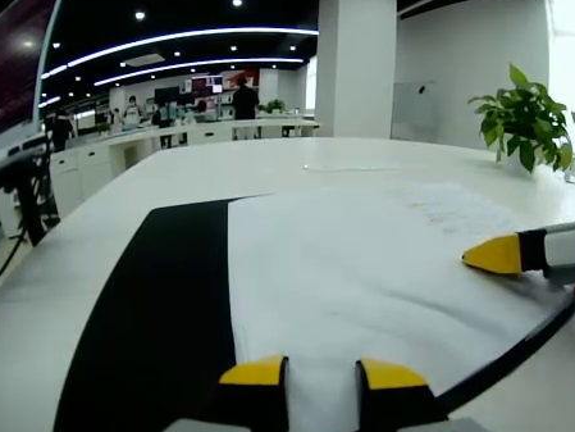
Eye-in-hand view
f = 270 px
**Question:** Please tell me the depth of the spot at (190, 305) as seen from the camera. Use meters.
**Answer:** 0.160 m

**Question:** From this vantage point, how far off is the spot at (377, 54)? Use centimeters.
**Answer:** 246.1 cm

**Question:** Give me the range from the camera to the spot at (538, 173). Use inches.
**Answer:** 28.7 in

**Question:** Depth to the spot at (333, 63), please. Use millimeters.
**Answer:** 2511 mm

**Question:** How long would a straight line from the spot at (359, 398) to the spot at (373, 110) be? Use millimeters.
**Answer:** 3049 mm

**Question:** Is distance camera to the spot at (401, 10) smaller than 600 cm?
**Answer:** Yes

